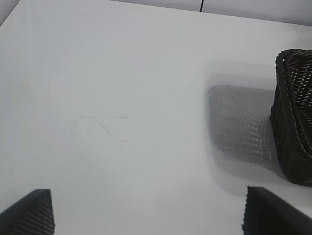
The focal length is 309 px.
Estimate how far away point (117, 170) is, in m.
0.40
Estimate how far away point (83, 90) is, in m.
0.48
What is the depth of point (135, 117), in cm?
45.8
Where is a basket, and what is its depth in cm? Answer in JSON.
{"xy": [309, 114], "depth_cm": 48.7}
